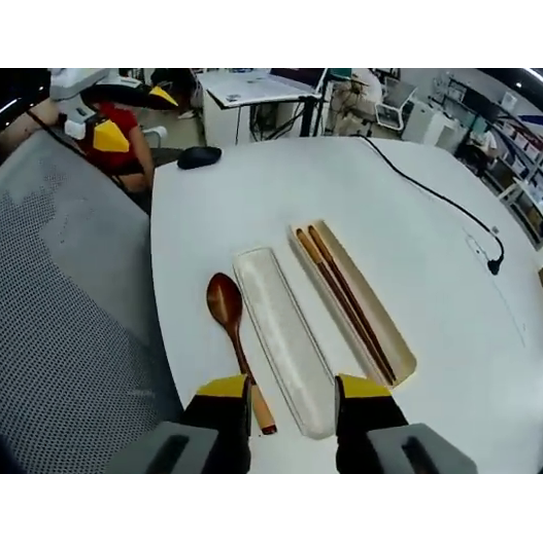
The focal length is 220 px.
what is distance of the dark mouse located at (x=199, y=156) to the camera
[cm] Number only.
40.6
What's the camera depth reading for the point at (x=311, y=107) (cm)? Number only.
59.5
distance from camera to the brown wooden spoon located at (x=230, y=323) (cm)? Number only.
22.9
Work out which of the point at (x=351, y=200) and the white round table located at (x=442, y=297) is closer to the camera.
white round table located at (x=442, y=297)
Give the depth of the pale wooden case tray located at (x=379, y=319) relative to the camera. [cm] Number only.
22.8
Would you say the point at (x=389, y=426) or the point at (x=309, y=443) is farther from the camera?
point at (x=309, y=443)
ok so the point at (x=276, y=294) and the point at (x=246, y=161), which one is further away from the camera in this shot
point at (x=246, y=161)
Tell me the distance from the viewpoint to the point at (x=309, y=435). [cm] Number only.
17.2
